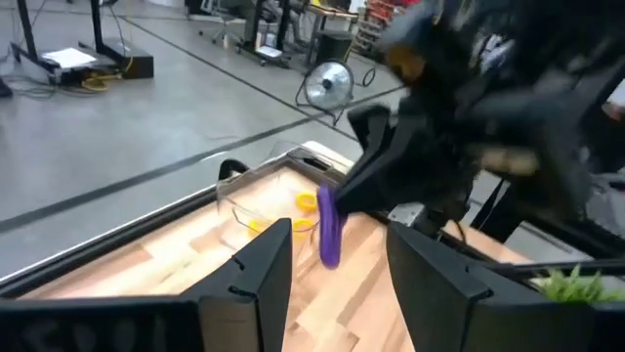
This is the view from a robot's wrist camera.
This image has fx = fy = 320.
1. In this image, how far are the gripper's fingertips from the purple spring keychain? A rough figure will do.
3 inches
